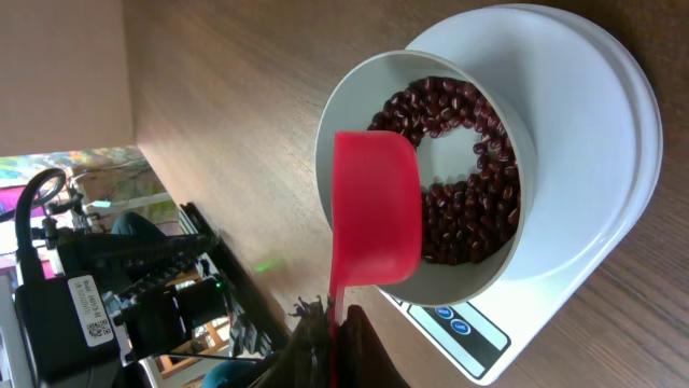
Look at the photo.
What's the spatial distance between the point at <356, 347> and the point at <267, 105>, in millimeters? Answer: ~361 mm
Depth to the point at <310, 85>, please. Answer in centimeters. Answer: ~33.0 cm
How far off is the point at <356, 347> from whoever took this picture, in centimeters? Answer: ~6.8 cm
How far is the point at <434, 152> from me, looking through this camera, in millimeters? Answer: ~195 mm
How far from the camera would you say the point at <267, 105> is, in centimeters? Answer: ~39.4 cm
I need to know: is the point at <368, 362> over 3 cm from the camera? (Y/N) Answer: Y
